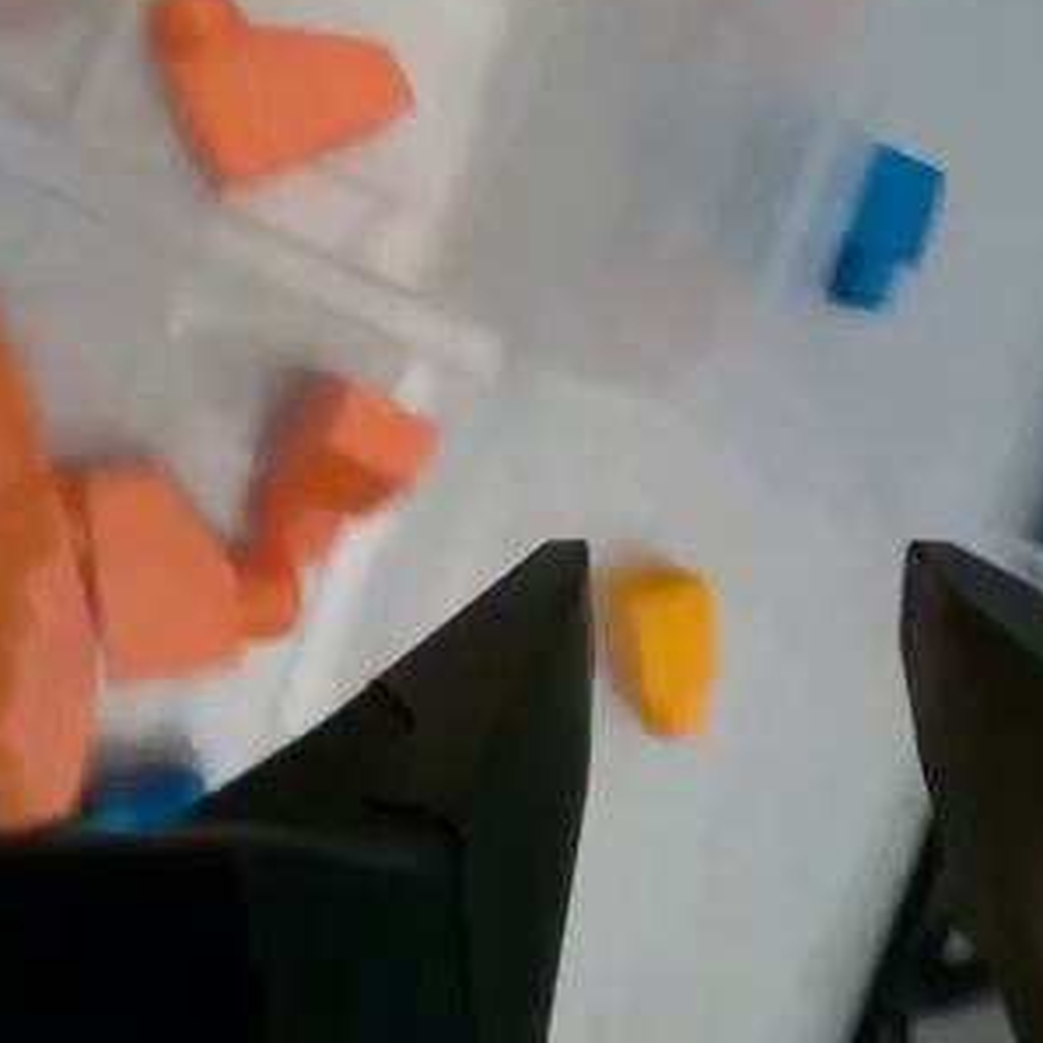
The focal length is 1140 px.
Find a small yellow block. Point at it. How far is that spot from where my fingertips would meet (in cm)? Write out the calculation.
Where the fingertips would meet: pixel (750, 607), depth ≈ 10.9 cm
Small yellow block: pixel (659, 642), depth ≈ 40.9 cm
Forward = object depth - fingertip depth = 40.9 - 10.9 = 30.0 cm
Right of the fingertips ≈ -0.4 cm
Down from the fingertips ≈ 6.4 cm
Straight-line distance = sqrt(forward^2 + right^2 + down^2) = sqrt(30.0^2 + (-0.4)^2 + 6.4^2) = 30.7 cm
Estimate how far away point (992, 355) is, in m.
0.51
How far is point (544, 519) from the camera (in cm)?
42.2
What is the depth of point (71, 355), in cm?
34.9
